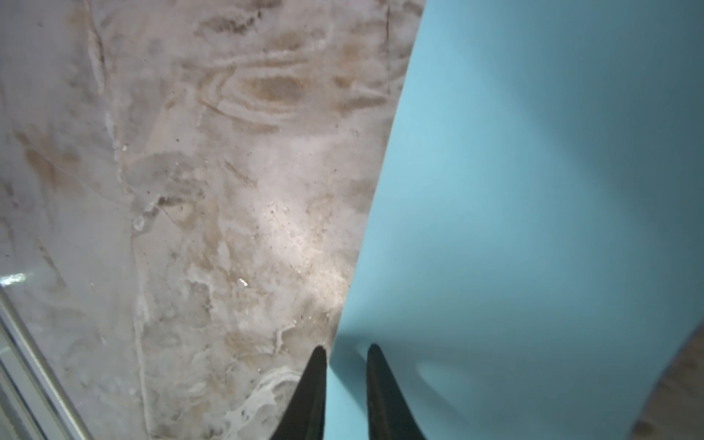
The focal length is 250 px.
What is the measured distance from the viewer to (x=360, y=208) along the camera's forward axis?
0.309ft

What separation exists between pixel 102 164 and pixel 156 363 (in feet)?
0.344

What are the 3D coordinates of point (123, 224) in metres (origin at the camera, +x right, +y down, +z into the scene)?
(-0.119, 0.003, 0.131)

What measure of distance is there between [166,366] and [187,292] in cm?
4.6

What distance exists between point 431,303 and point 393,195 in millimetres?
38

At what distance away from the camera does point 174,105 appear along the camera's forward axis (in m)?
0.113

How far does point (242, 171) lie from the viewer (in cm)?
10.7

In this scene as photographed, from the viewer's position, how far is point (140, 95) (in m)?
0.118

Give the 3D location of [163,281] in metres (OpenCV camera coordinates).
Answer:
(-0.095, 0.031, 0.128)

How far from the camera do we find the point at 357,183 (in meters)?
0.093

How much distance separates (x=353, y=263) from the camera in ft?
0.320

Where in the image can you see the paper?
(534,228)

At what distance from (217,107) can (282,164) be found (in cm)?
3.9

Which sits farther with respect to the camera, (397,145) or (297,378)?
(297,378)

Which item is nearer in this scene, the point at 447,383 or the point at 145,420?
the point at 447,383

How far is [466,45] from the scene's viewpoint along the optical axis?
0.076 m

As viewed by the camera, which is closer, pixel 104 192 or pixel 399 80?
pixel 399 80

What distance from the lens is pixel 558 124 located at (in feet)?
0.239
